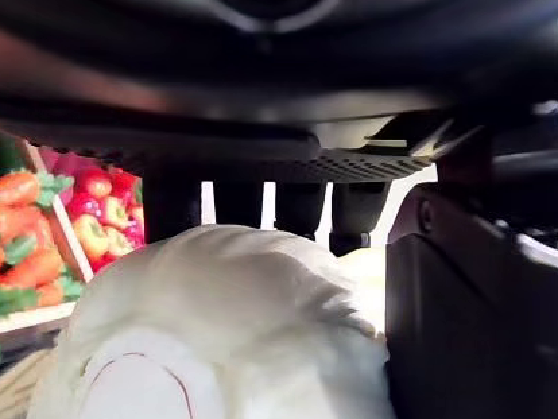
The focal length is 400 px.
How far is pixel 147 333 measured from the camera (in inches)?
3.01

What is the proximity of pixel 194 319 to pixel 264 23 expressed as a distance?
5.5 centimetres

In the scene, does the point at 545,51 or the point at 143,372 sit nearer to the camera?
the point at 545,51

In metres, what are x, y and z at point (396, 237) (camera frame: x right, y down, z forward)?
(0.022, 0.005, 0.076)

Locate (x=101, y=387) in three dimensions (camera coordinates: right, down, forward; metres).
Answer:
(-0.035, 0.035, 0.075)

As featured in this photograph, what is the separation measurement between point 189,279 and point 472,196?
0.06 metres

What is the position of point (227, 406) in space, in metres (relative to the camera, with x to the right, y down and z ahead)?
(-0.009, 0.034, 0.066)

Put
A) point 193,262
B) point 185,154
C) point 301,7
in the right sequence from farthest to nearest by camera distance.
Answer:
1. point 193,262
2. point 185,154
3. point 301,7

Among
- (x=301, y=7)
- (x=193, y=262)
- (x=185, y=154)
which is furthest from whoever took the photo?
(x=193, y=262)

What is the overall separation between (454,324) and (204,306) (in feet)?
0.15

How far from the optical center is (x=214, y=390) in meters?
0.07

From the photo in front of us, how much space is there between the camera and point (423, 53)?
0.04m

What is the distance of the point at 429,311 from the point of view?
0.213 ft

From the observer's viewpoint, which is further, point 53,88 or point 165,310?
point 165,310

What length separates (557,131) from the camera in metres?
0.05

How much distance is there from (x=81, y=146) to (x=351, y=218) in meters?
0.10

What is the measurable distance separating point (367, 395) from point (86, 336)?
6.2 centimetres

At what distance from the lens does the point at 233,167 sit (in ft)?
0.29

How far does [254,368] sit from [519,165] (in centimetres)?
5.2

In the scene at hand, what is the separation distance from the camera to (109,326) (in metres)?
0.09

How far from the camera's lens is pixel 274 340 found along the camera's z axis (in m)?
0.07

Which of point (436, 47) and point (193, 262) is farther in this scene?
point (193, 262)

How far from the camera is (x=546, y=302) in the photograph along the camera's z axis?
0.151 feet
